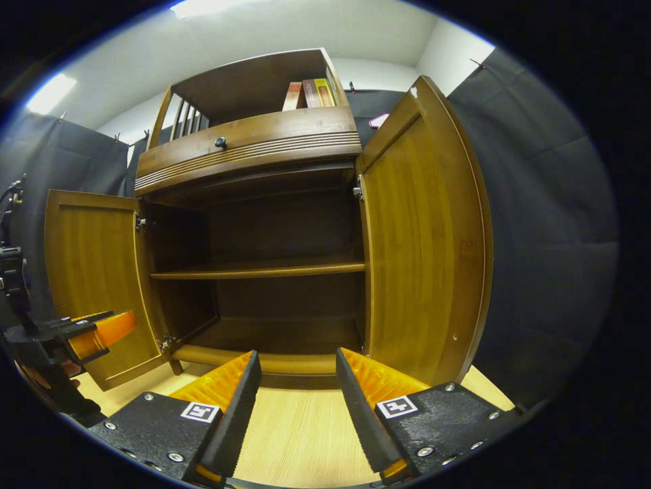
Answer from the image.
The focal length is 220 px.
[request] Hey, which is nearer the camera, the spot at (169, 137) or the spot at (195, 377)? Answer in JSON.
[reply] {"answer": "spot at (195, 377)"}
[request] In this picture, how far from the camera is the spot at (289, 287)? Give it in metres. Answer in JSON.
[reply] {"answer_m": 0.864}
[request] Estimate the camera's range to the spot at (272, 348). Give it in metres. Answer in JSON.
[reply] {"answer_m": 0.598}
[request] What depth would a depth sensor at the camera report for the spot at (143, 255)? Give it in metres. Answer in JSON.
[reply] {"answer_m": 0.449}
[request] what's the real distance the spot at (195, 377) to the spot at (303, 236)
Give it in metres. Answer in JSON.
[reply] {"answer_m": 0.720}
